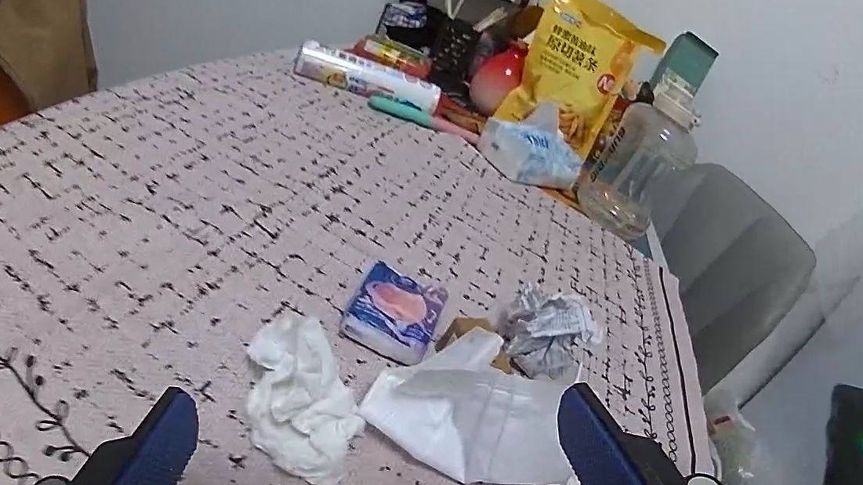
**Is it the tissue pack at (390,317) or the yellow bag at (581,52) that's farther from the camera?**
The yellow bag.

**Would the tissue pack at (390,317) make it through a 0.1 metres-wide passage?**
Yes.

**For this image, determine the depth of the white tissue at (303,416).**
About 22.0 centimetres.

